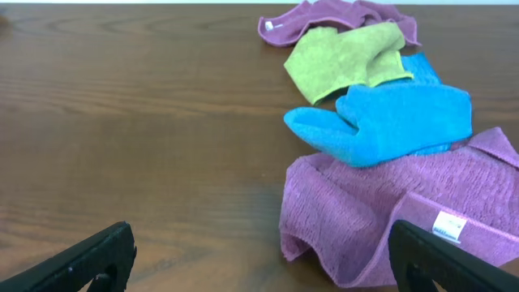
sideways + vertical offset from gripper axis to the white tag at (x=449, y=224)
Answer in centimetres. right 17.7 and down 9.6
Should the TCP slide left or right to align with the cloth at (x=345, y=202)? right
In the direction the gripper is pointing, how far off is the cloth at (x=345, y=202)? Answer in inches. 5.4
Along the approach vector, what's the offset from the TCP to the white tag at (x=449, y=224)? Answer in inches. 4.7
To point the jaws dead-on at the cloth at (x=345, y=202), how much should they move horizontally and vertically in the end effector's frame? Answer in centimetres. right 8.4 and down 8.5
